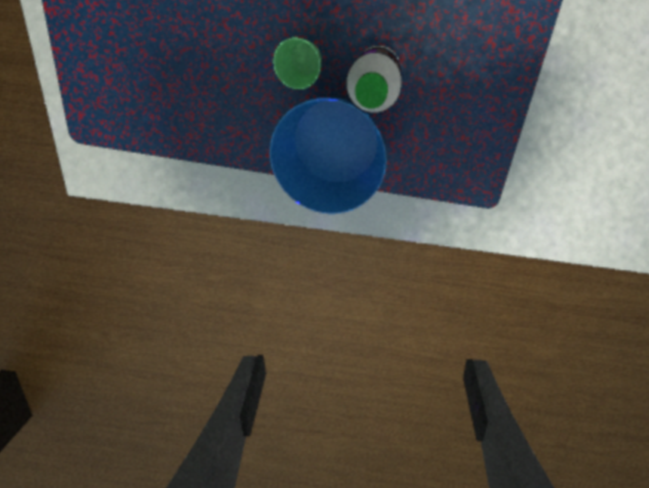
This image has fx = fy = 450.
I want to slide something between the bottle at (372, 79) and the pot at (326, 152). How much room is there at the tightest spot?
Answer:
6 mm
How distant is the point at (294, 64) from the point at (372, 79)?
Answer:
164 mm
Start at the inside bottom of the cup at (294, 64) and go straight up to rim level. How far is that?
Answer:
50 mm
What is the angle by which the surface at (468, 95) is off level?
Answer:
0 deg
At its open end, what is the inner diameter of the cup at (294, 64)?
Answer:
47 mm
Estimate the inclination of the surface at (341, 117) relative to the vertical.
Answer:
90 deg
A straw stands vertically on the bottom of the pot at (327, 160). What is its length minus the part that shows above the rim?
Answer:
71 mm
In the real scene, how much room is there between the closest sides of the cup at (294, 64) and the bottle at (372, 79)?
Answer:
33 mm
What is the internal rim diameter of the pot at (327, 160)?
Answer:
128 mm
